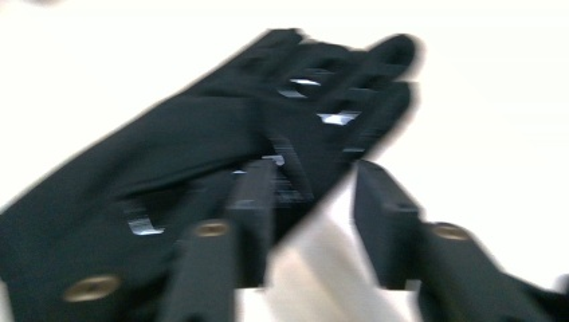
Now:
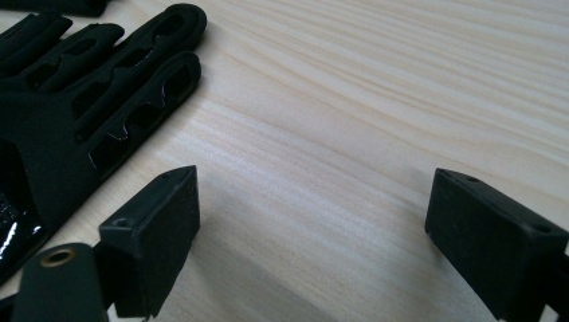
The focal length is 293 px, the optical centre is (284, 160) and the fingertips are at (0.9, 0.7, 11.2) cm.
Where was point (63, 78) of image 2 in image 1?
[312, 91]
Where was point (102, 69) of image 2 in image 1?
[340, 88]
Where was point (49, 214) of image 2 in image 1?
[315, 191]
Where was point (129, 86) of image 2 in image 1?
[363, 107]
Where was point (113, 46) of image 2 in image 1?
[345, 68]
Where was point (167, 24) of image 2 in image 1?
[385, 53]
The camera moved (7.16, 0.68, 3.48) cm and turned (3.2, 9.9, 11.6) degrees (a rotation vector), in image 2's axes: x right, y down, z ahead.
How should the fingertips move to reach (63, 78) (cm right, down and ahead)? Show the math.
Same point in image 1: (312, 91)
Lens distortion: small
Without the rotation = (312, 91) rotated by (-3.2, -9.9, -11.6) degrees = (249, 109)
Parallax in x = 249 - 63 = 186 px
Pixels from centre = 249 - 284 = -35 px
Depth = (focal length * move right - pixels from centre * move ahead) / parallax = (293 * 7.16 - (-35) * 3.48) / 186 = (2097.88 - (-121.8)) / 186 = 2219.68 / 186 = 11.9 cm
Right of the camera = (x - centre x) * depth / focal length = (63 - 284) * 11.9 / 293 = -9.0 cm
Down from the camera = (y - centre y) * depth / focal length = (78 - 160) * 11.9 / 293 = -3.3 cm
Offset = (right, down, depth) - fingertips = (-9.0, -3.3, 11.9) - (0.9, 0.7, 11.2) = (-9.9, -4.0, 0.7) cm
If I closed now, would that point be between the fingertips? no
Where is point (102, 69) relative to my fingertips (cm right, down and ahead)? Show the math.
Same point in image 1: (340, 88)
Lens distortion: small
Without the rotation = (340, 88) rotated by (-3.2, -9.9, -11.6) degrees = (275, 101)
Parallax in x = 275 - 102 = 173 px
Pixels from centre = 275 - 284 = -9 px
Depth = (focal length * move right - pixels from centre * move ahead) / parallax = (293 * 7.16 - (-9) * 3.48) / 173 = (2097.88 - (-31.32)) / 173 = 2129.2 / 173 = 12.3 cm
Right of the camera = (x - centre x) * depth / focal length = (102 - 284) * 12.3 / 293 = -7.6 cm
Down from the camera = (y - centre y) * depth / focal length = (69 - 160) * 12.3 / 293 = -3.8 cm
Offset = (right, down, depth) - fingertips = (-7.6, -3.8, 12.3) - (0.9, 0.7, 11.2) = (-8.5, -4.5, 1.1) cm
If I closed now, would that point be between the fingertips? no
